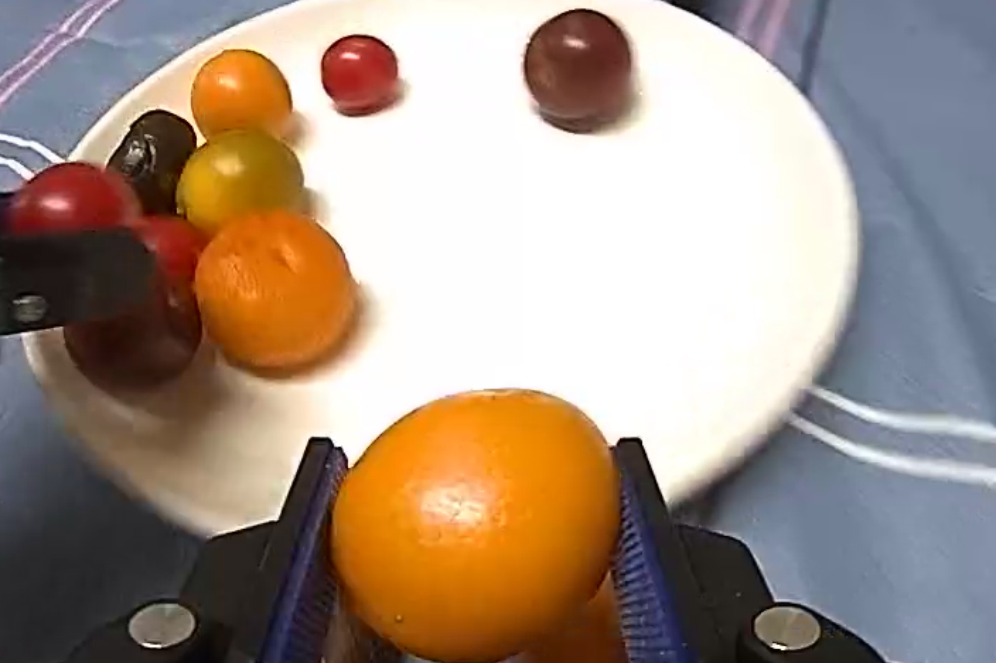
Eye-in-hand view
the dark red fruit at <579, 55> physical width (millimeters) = 38
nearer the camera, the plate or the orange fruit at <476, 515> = orange fruit
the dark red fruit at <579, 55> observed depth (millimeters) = 295
